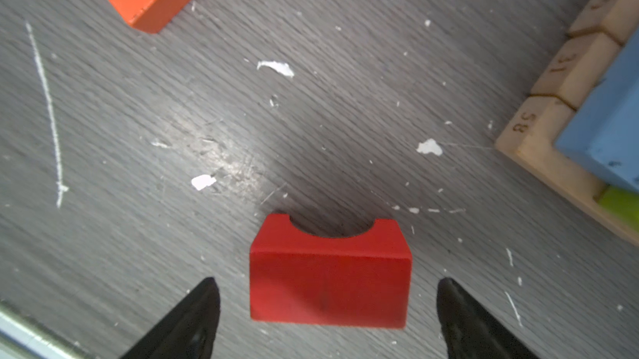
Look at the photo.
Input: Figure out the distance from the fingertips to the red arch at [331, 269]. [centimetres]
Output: 0.7
